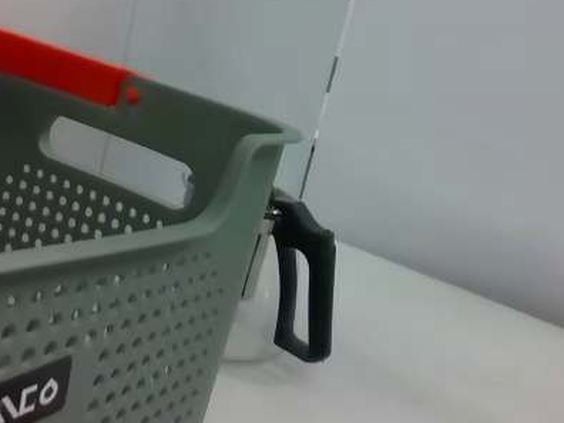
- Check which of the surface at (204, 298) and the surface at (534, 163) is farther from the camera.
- the surface at (534, 163)
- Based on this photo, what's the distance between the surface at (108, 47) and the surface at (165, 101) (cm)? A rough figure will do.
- 21 centimetres
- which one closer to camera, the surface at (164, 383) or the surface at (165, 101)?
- the surface at (164, 383)
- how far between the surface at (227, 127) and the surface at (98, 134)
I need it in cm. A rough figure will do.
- 28 centimetres
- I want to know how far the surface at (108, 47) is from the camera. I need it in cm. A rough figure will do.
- 66 centimetres
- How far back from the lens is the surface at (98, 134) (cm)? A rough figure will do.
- 70 centimetres
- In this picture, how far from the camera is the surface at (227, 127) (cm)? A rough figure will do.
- 45 centimetres
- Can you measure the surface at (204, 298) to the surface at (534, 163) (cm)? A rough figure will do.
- 65 centimetres
